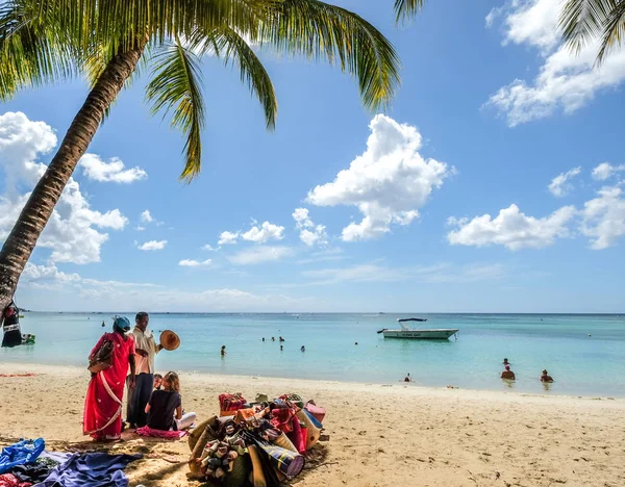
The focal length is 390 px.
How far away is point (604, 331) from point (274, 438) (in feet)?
250

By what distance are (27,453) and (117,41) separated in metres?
4.27

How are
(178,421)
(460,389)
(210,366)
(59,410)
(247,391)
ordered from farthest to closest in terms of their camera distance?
1. (210,366)
2. (460,389)
3. (247,391)
4. (59,410)
5. (178,421)

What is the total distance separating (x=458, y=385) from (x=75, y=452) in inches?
612

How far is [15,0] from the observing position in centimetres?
498

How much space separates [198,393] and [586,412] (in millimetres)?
9633

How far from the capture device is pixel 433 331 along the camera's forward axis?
137 feet

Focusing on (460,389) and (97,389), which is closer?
(97,389)

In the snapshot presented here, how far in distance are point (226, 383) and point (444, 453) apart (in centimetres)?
986

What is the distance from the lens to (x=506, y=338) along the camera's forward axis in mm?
47906

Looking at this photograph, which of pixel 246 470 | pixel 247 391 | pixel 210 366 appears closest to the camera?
pixel 246 470

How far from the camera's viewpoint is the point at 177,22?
3.82 metres

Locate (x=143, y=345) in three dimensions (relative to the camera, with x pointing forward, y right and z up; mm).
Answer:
(5684, -2449, -1484)

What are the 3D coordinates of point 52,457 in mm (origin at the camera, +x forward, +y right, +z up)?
(4062, -2687, -2213)

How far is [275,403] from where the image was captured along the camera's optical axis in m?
4.59

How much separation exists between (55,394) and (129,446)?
687 cm

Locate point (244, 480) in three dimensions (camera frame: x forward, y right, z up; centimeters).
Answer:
(361, -63, -218)

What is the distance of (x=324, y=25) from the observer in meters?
5.88

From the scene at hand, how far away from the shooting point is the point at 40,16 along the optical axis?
11.9 ft

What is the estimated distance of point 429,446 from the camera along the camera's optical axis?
5605mm

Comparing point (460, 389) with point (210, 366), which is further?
point (210, 366)

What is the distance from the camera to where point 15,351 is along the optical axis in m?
27.8

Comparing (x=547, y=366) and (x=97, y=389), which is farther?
(x=547, y=366)
